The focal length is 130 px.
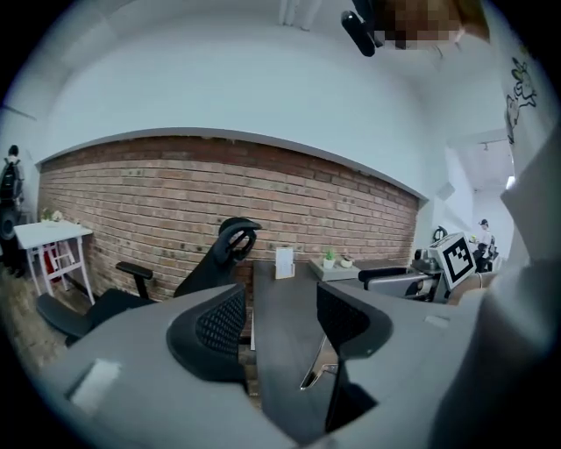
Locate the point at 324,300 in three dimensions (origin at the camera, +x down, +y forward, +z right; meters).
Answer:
(0.052, 0.078, 0.028)

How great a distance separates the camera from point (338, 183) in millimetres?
826

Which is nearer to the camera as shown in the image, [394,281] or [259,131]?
[394,281]

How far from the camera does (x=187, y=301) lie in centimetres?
6.0

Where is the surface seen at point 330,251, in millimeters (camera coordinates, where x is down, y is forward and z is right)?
(149, 652, 247)

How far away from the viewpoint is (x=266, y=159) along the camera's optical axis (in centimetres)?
70.9

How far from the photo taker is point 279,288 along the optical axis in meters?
0.504

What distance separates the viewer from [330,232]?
2.790 ft

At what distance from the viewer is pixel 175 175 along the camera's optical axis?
0.607m

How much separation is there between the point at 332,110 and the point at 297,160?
0.384 metres

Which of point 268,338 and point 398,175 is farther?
point 398,175

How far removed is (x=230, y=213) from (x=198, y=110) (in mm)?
570

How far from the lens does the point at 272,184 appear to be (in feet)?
2.411

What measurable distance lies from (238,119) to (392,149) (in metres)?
1.069

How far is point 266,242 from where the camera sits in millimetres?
762

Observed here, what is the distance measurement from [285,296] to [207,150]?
0.823 meters

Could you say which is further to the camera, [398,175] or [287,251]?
[398,175]
